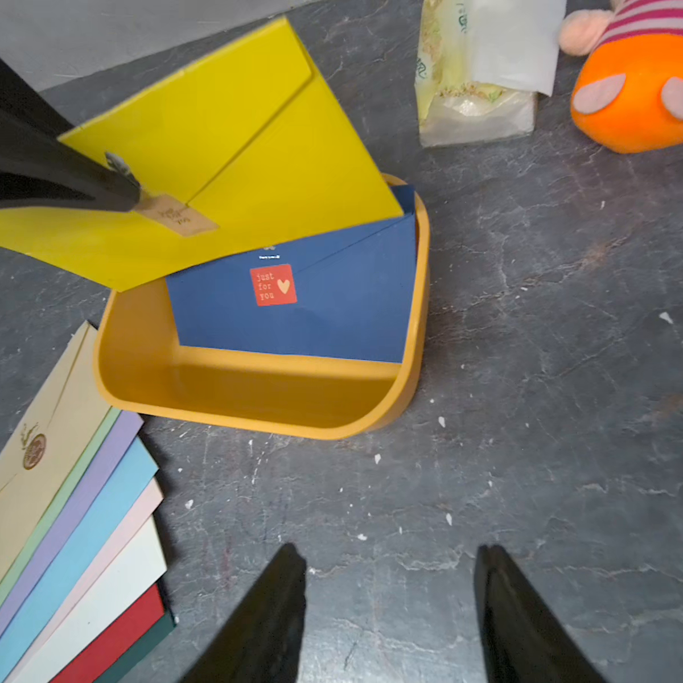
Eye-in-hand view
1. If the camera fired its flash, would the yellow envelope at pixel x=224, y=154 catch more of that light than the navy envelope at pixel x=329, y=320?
Yes
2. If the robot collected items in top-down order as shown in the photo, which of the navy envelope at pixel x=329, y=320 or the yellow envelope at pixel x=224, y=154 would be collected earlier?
The yellow envelope
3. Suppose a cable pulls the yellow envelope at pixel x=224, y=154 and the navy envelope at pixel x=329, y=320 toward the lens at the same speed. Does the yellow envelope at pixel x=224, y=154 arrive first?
Yes
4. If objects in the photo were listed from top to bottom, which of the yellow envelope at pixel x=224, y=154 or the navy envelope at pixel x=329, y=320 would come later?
The navy envelope
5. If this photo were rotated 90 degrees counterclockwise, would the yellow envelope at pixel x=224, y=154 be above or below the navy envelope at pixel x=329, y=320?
Below
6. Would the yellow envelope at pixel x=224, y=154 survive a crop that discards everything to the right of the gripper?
Yes
